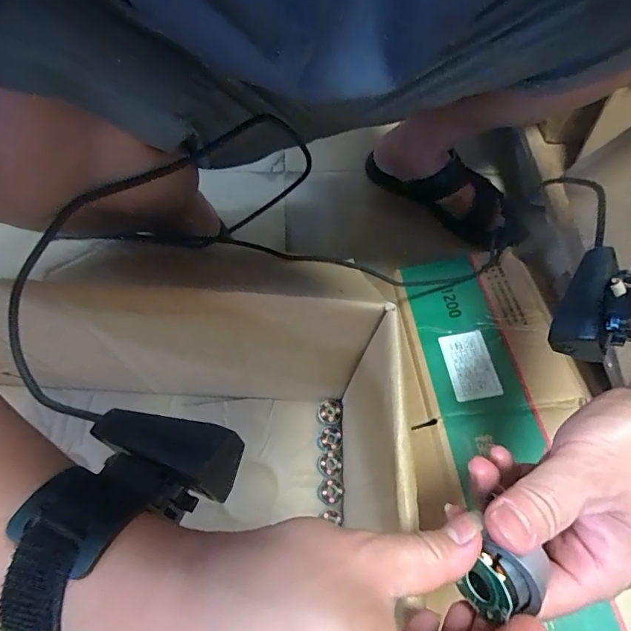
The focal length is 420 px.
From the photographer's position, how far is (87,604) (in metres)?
0.14

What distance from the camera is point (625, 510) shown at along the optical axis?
0.587 feet

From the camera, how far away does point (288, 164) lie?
764 millimetres

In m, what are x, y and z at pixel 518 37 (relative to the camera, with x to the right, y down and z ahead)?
(0.171, -0.235, 0.356)

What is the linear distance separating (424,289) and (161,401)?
0.38m

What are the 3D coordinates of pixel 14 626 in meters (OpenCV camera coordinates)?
(-0.100, 0.103, 0.140)

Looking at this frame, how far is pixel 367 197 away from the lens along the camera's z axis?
727 millimetres

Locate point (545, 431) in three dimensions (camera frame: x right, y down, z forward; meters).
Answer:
(0.236, 0.119, 0.431)

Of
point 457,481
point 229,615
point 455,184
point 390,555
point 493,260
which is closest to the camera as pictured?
point 229,615

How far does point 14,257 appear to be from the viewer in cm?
29.8

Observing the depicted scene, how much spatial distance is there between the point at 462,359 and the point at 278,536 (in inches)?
14.78

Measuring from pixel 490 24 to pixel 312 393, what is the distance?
41.0cm

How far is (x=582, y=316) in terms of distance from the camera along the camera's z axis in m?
0.26

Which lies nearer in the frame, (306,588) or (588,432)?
(306,588)

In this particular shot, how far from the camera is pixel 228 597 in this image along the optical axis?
143 mm

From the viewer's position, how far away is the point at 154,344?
39.7cm

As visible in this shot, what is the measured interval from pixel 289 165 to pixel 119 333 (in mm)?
510

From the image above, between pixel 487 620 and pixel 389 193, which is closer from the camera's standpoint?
pixel 487 620

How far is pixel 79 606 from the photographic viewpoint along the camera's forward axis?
13.9cm

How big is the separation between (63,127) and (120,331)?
0.20 meters

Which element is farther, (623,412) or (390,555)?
(623,412)

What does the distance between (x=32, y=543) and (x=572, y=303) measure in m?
0.30

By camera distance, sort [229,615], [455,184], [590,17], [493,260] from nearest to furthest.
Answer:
[229,615]
[590,17]
[493,260]
[455,184]
